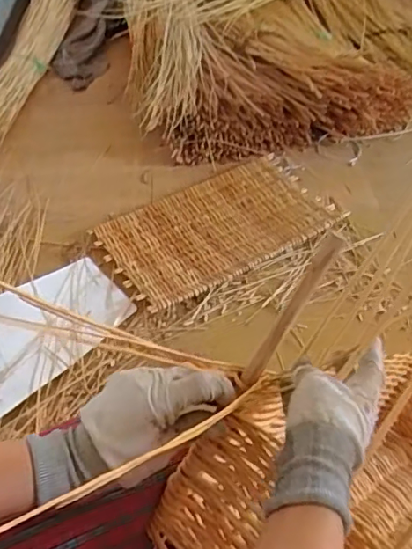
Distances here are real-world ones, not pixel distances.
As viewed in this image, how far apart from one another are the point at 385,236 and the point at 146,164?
0.66 m

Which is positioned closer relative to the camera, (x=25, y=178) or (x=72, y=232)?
(x=72, y=232)

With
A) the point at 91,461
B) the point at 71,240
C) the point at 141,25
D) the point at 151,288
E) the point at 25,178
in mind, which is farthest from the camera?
the point at 141,25

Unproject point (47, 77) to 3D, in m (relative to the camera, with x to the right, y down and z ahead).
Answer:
(-0.533, -0.664, 1.770)

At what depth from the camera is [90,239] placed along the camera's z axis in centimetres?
126.9

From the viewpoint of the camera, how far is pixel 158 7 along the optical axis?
5.833ft

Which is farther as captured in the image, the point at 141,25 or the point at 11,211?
the point at 141,25

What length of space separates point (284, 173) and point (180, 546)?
1082mm

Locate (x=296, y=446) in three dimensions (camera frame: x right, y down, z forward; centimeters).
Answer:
(6.5, 12.3, 39.5)

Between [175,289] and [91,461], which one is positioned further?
[175,289]

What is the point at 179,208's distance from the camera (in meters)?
1.34

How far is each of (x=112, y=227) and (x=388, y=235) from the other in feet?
2.18

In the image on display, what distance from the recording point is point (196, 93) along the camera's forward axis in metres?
1.40

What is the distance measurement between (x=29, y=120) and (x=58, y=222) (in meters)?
0.53

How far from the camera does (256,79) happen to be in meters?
1.46

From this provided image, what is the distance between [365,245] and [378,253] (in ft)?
0.12

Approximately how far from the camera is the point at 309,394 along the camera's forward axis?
0.42 meters

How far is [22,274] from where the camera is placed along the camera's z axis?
3.958ft

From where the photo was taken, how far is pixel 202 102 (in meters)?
1.41

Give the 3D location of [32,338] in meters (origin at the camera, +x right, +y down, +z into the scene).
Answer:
(-0.339, 0.123, 1.068)

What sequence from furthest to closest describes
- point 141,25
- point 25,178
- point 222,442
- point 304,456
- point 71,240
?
point 141,25 > point 25,178 > point 71,240 > point 222,442 > point 304,456

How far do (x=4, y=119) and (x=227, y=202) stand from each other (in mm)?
751

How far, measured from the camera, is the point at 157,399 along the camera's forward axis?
1.452 ft
